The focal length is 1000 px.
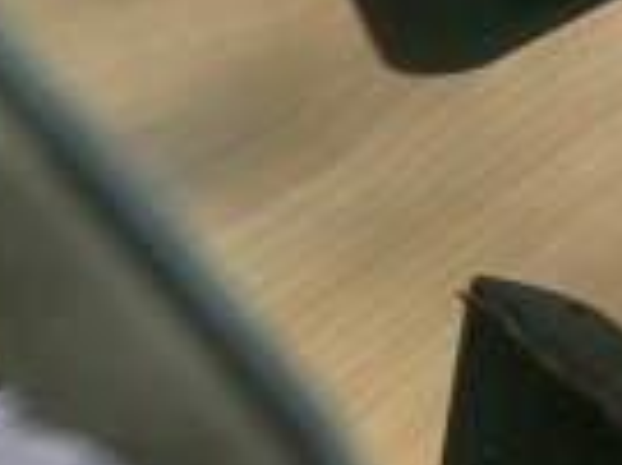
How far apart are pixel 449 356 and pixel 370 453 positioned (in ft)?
0.132

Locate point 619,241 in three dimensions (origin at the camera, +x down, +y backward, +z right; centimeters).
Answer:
(0.4, -33.0, 9.1)

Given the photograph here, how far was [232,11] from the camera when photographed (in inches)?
12.18

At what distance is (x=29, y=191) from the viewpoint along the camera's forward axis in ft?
0.511

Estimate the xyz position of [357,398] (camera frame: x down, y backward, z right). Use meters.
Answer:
(0.042, -0.255, 0.011)

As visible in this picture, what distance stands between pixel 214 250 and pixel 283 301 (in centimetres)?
2.2

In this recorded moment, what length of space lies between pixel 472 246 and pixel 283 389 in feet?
0.544

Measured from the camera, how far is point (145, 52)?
0.937 feet

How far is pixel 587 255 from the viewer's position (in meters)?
0.320

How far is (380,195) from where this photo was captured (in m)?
0.296

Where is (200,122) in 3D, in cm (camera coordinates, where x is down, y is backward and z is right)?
(-3.1, -28.1, -3.1)

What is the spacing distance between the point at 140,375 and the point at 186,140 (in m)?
0.129

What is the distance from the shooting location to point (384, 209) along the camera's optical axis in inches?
11.58

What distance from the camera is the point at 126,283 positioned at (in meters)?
0.151

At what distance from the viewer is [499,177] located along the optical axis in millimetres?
321

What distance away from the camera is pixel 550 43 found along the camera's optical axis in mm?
366
